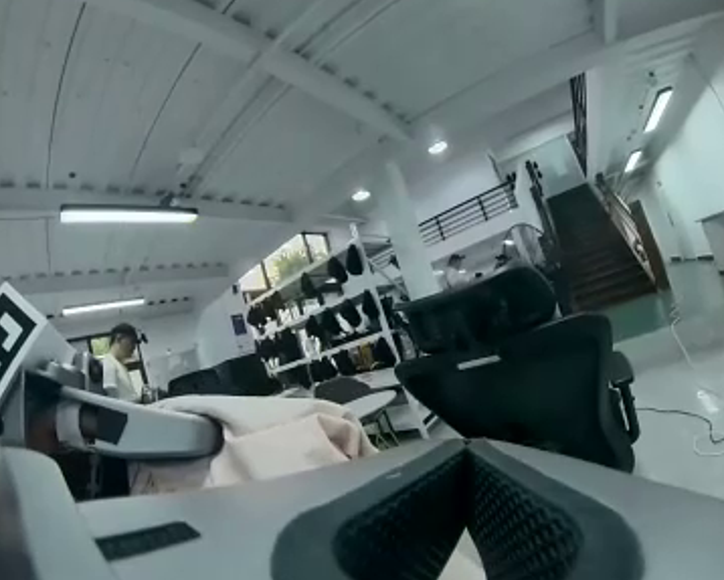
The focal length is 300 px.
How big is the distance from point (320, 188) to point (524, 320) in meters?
3.580

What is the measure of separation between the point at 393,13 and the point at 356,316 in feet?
7.725

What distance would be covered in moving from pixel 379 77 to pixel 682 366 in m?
3.301

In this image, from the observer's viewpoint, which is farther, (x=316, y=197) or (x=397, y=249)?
(x=316, y=197)

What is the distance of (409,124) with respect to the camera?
2.876m

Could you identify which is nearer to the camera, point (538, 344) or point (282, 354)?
point (538, 344)

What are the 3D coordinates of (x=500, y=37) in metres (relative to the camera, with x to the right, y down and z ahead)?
(0.920, -2.033, 1.826)

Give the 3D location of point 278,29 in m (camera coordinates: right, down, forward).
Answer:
(-0.645, -1.581, 1.653)

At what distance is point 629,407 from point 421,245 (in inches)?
96.39

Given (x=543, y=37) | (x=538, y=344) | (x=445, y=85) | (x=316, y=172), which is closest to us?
(x=538, y=344)

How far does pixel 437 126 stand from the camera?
2687mm

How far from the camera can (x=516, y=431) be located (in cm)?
69.0

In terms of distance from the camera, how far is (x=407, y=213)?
9.892ft

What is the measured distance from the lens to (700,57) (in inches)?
53.90

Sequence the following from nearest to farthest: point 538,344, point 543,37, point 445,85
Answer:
point 538,344
point 543,37
point 445,85

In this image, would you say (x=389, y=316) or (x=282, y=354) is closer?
(x=389, y=316)

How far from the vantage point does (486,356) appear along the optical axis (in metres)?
0.575

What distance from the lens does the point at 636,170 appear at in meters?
3.509

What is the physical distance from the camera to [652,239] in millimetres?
2708

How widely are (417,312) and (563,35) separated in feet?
9.316

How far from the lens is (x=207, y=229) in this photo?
4.115 metres

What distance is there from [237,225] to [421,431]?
347.7 cm

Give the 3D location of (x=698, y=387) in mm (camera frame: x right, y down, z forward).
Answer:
(1976, 642, 1059)
